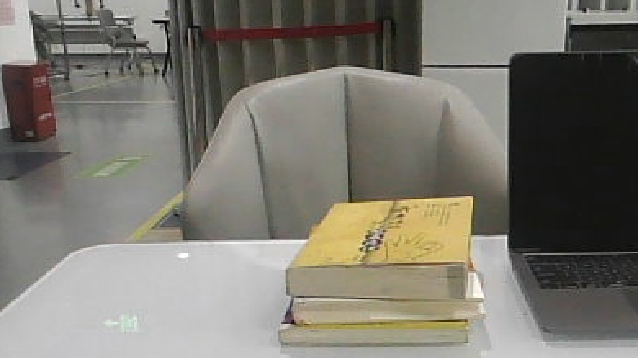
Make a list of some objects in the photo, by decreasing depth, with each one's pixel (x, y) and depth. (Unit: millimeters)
gray office chair: [278, 156], 1161 mm
yellow book: [409, 249], 666 mm
yellow book: [422, 332], 643 mm

